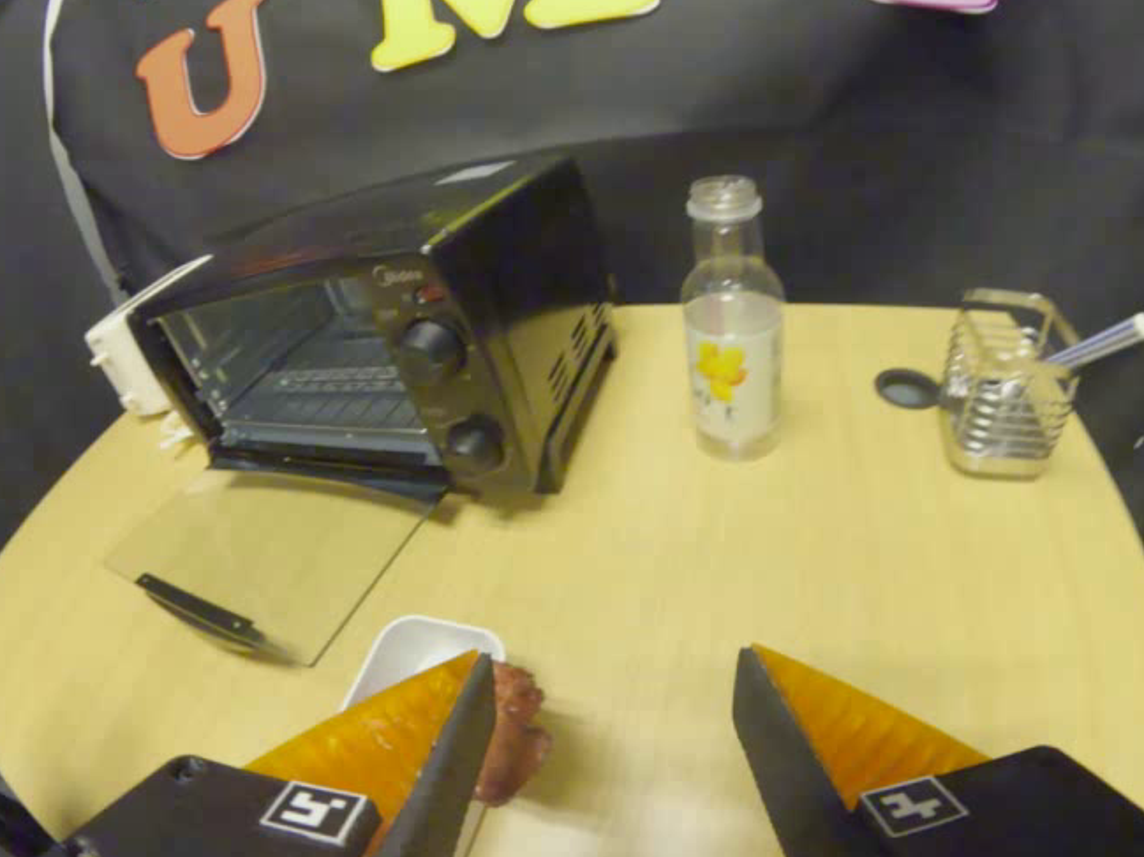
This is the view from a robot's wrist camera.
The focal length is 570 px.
Quick check: width of the bottle (centimeters)? Just the number.
5.6
